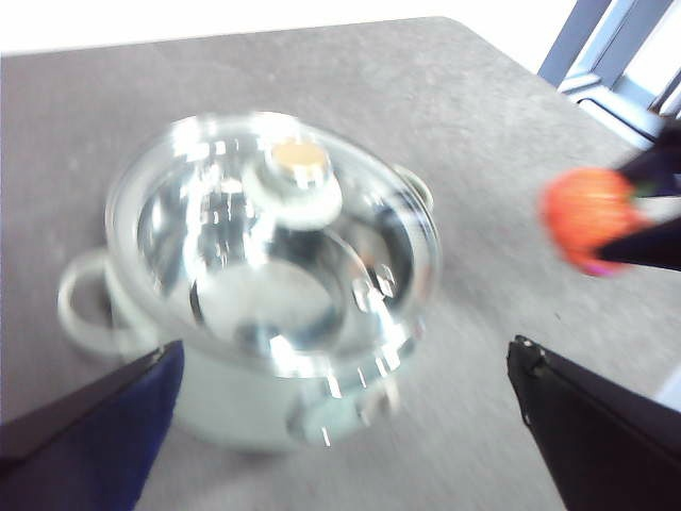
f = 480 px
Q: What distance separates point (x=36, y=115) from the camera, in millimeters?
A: 565 mm
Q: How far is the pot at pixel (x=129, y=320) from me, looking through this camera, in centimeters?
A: 29.7 cm
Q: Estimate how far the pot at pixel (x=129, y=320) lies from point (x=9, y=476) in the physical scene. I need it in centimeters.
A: 24.0 cm
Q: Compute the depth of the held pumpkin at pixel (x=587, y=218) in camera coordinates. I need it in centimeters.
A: 29.2 cm
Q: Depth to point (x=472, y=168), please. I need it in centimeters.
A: 72.0 cm
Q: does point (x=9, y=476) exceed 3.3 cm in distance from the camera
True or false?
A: True
